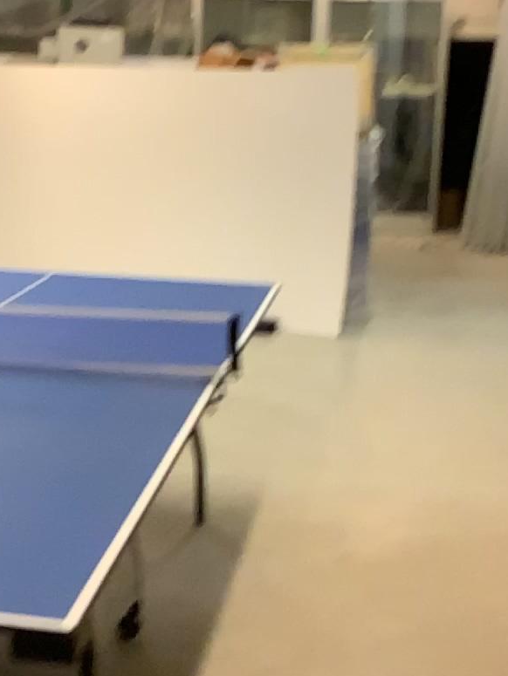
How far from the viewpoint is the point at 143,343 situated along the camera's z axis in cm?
313

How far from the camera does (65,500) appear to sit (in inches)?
92.8

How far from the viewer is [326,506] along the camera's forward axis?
4707 mm

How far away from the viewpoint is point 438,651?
3665mm

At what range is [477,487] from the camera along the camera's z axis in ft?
16.4

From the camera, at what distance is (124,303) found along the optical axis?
3369mm
